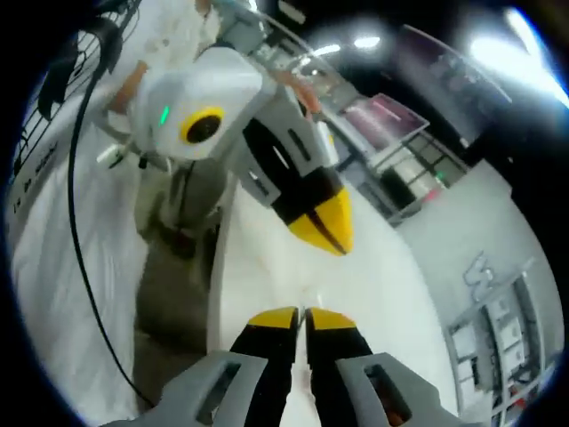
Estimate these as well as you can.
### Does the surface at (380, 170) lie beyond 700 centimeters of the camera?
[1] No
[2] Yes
1

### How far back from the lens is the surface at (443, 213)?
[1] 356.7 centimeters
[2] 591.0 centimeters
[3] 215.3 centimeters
3

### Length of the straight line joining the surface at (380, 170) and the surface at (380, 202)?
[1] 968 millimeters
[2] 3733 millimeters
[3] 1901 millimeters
3

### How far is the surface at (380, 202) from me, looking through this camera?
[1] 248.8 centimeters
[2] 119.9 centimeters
1

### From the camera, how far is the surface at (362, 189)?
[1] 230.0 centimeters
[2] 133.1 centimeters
1

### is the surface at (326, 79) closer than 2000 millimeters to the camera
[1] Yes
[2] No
2

